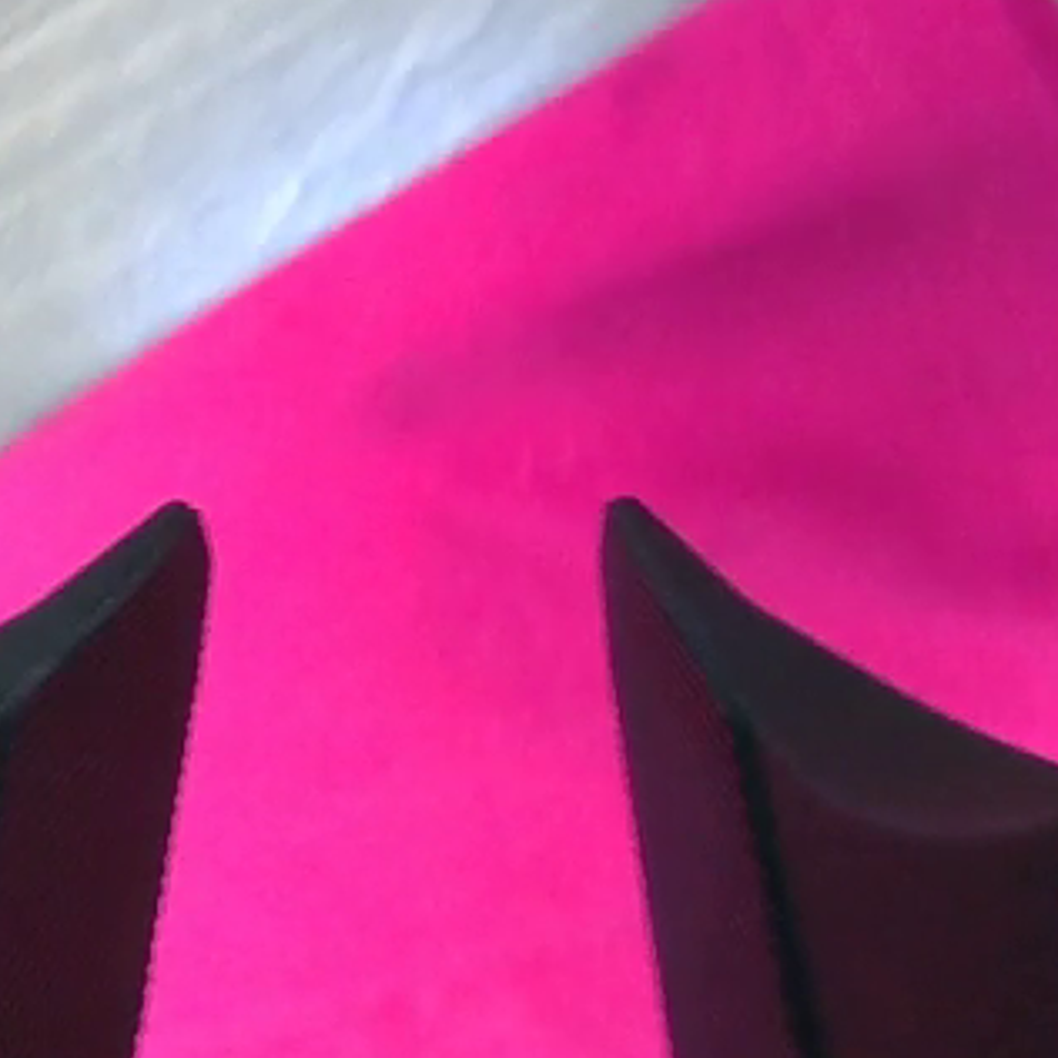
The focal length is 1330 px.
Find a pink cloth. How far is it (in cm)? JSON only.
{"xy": [852, 282], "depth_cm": 18.9}
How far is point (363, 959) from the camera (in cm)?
25.9
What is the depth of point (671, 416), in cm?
20.5
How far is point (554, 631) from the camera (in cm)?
22.3
